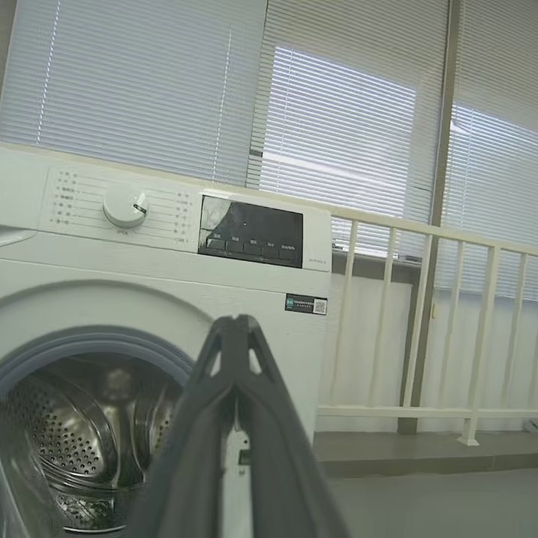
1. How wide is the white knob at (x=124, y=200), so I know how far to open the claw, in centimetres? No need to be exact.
5 centimetres
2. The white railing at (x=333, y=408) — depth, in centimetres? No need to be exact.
134 centimetres
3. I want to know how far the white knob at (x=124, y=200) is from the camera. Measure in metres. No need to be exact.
0.44 metres
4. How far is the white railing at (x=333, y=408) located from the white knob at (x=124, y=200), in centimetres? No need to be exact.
118 centimetres
